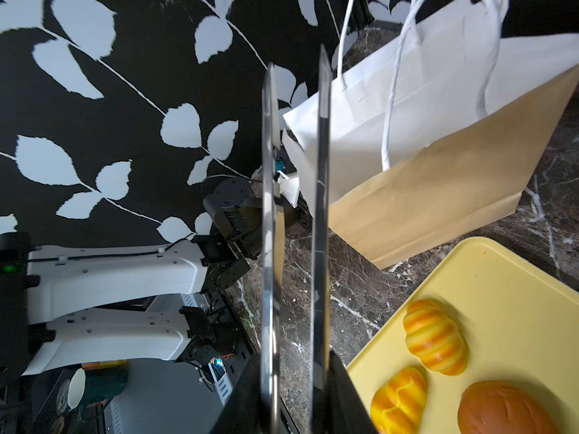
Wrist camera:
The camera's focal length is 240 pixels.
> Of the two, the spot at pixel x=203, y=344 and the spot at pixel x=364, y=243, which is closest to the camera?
the spot at pixel x=364, y=243
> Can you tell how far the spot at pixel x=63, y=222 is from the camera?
52.2 cm
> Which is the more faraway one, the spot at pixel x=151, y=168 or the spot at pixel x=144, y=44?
the spot at pixel x=151, y=168
